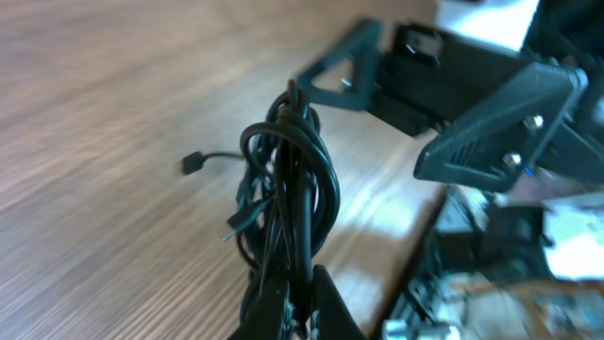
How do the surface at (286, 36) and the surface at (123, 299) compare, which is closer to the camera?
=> The surface at (123, 299)
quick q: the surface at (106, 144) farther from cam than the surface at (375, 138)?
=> No
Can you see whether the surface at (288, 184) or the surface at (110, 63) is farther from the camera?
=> The surface at (110, 63)
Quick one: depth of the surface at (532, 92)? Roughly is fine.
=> 135 mm
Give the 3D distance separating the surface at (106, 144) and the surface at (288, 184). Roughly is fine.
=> 244 mm
